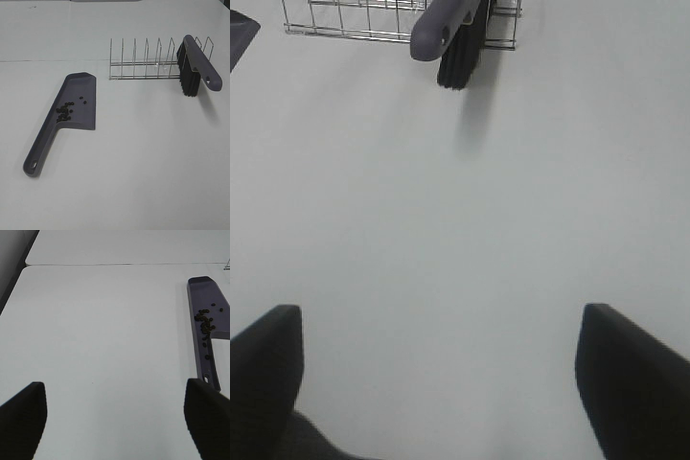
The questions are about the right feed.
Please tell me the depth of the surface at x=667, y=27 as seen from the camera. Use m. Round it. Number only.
0.60

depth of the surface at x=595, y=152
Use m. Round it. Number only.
0.49

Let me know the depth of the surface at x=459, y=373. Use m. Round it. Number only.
0.36

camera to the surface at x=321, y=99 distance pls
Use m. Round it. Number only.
0.52

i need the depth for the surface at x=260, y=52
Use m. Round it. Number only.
0.55

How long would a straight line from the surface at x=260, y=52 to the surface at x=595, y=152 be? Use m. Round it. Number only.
0.33

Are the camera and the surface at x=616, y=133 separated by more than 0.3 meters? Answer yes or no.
yes

